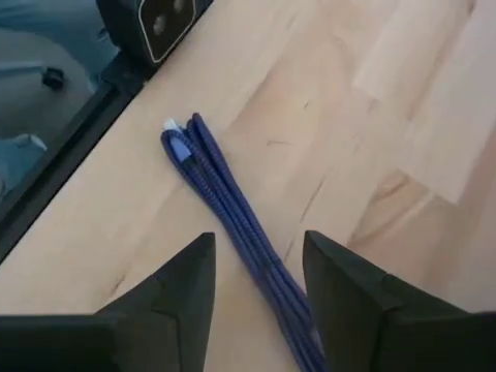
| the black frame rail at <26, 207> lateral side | left |
